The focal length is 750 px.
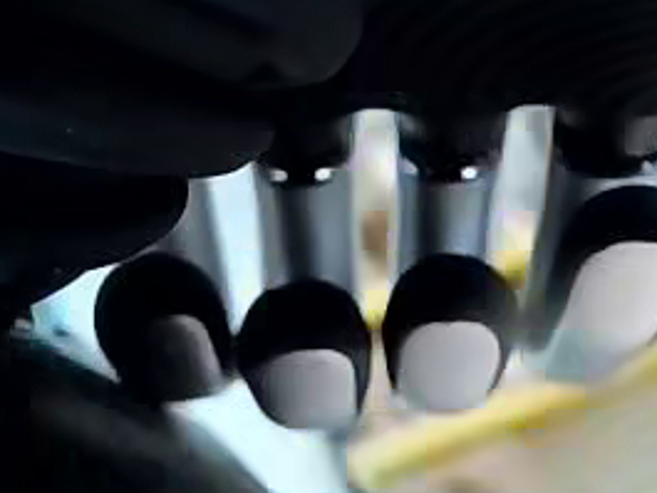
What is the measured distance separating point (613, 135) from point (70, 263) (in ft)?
0.242

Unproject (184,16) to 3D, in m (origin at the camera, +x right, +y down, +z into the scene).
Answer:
(-0.014, -0.021, 0.078)

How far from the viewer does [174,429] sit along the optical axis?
0.359 ft

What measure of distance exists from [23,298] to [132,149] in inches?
1.49

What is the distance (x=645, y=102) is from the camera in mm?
99

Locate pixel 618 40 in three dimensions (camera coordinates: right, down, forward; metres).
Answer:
(0.032, -0.022, 0.088)

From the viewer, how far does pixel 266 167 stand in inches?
4.47

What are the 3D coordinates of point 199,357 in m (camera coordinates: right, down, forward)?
(-0.022, 0.019, 0.127)

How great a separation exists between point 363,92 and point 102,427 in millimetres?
56

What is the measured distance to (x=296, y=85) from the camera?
0.095 meters

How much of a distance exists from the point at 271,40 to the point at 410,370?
0.056m

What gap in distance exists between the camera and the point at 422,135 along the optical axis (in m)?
0.114

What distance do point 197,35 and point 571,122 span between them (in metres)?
0.052

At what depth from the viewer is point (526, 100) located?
0.331ft

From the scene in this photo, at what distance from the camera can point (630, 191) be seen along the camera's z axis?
109 millimetres

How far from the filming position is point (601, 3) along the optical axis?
0.269 feet

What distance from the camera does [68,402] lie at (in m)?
0.101
